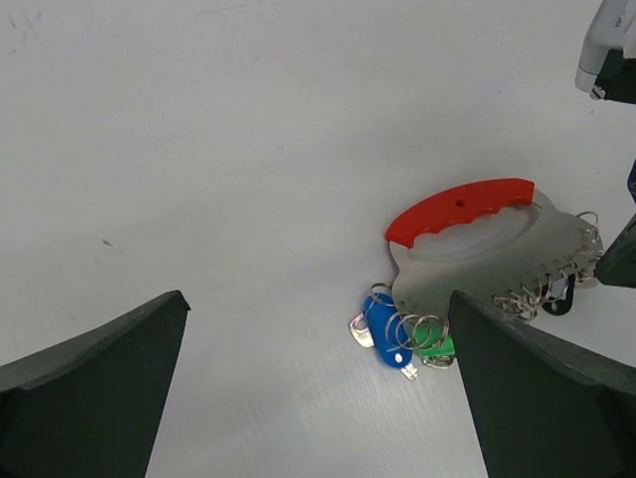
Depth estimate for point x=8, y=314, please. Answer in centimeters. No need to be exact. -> 26 centimeters
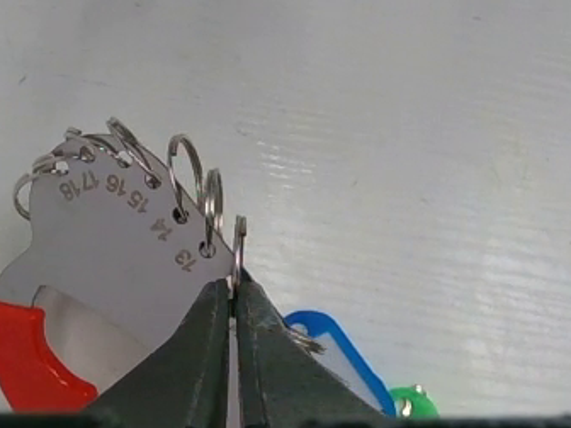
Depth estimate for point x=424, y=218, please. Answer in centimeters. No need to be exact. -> 22 centimeters
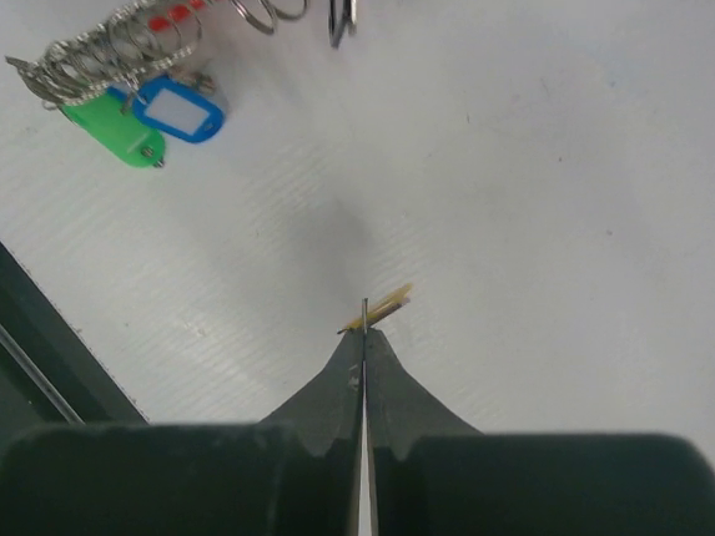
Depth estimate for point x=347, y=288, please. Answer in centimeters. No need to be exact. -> 25 centimeters
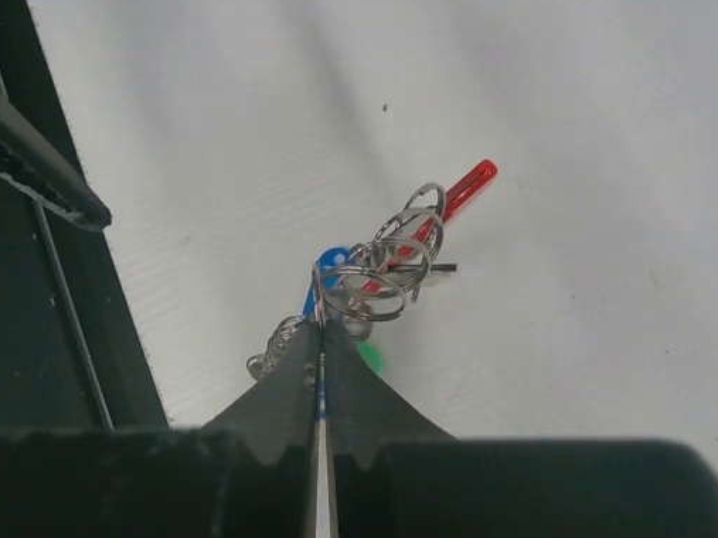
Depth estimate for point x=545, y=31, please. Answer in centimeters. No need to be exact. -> 32 centimeters
